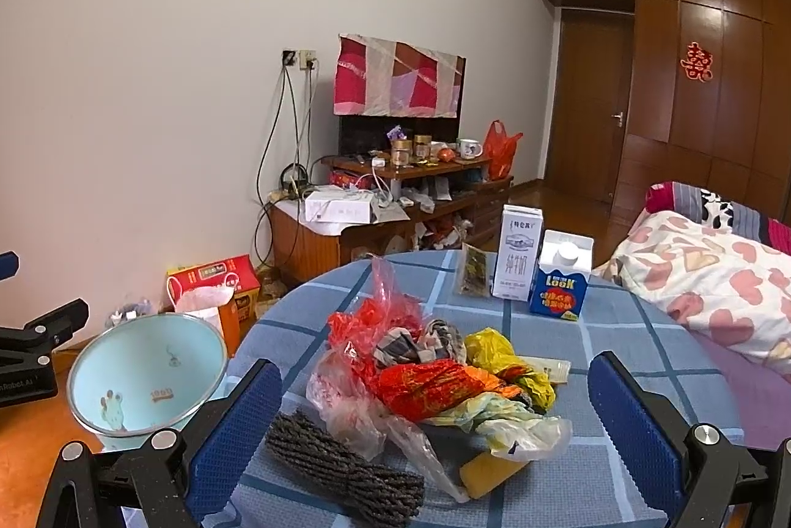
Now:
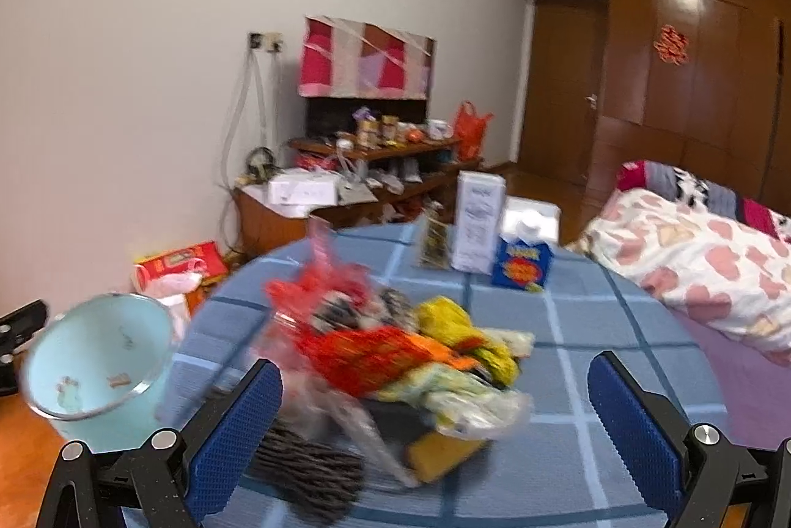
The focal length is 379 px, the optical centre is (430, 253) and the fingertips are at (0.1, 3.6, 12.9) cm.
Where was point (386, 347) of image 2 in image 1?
[444, 378]
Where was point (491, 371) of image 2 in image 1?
[532, 397]
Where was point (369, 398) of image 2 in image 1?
[426, 423]
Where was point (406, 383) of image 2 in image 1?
[461, 410]
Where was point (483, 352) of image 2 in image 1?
[526, 380]
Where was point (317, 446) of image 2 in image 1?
[380, 467]
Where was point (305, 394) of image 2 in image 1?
[366, 420]
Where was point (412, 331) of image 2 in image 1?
[464, 361]
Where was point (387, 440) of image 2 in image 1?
[442, 461]
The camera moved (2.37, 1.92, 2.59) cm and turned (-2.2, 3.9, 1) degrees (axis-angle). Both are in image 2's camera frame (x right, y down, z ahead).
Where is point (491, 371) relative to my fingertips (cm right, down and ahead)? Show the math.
Same point in image 1: (532, 397)
Lens distortion: too large to triangulate
Depth ~ 32.1 cm
Right of the camera ~ 5.4 cm
Down from the camera ~ 10.5 cm
Offset = (right, down, depth) - fingertips = (5.4, 10.5, 32.1) - (0.1, 3.6, 12.9) = (5.3, 6.9, 19.2) cm
Between the fingers? no
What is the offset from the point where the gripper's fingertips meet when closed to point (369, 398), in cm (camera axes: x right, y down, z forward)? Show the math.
Same point in image 1: (426, 423)
Lens distortion: too large to triangulate
Depth ~ 25.8 cm
Right of the camera ~ -4.4 cm
Down from the camera ~ 10.5 cm
Offset = (right, down, depth) - fingertips = (-4.4, 10.5, 25.8) - (0.1, 3.6, 12.9) = (-4.5, 6.9, 12.9) cm
Between the fingers? no
